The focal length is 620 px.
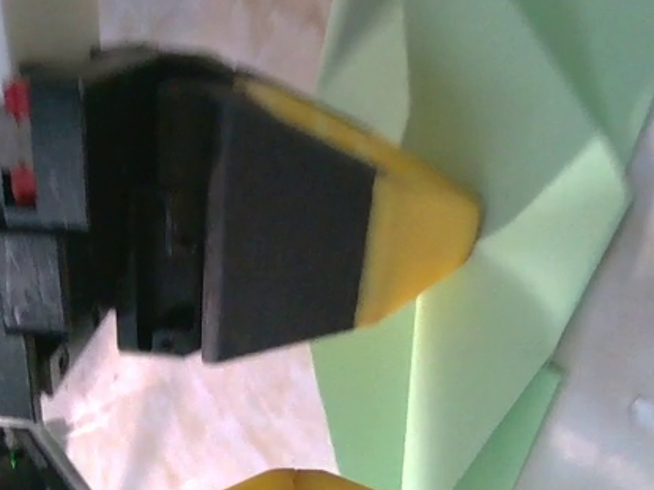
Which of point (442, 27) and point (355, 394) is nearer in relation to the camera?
point (442, 27)

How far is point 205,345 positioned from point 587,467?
0.292 feet

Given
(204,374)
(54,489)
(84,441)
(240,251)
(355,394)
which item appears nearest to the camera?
(240,251)

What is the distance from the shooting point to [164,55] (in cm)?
13.5

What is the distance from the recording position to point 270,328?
13.3cm

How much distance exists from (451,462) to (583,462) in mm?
37

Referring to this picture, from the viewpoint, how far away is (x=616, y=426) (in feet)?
0.44

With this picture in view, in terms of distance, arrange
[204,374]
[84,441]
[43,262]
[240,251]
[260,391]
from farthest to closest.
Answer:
[84,441]
[204,374]
[260,391]
[240,251]
[43,262]

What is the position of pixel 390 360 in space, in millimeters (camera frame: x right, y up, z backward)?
(18, -33, -179)

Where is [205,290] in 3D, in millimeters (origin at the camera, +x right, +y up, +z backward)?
(-26, -10, -132)

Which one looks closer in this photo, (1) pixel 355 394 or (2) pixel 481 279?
(2) pixel 481 279

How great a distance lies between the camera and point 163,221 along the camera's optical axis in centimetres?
13.0

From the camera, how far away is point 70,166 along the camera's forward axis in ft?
0.32

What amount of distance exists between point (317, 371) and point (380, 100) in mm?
88

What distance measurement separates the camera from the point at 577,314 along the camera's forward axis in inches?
5.45

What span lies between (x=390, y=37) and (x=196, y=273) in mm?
86

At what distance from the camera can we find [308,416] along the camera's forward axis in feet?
0.68

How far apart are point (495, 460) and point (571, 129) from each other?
8.2cm

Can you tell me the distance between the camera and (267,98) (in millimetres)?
136

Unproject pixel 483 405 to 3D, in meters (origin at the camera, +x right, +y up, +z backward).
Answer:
(0.039, -0.041, -0.157)

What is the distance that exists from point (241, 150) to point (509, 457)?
0.325 feet

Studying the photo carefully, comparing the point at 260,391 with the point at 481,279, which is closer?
the point at 481,279

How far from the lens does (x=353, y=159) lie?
12.3cm
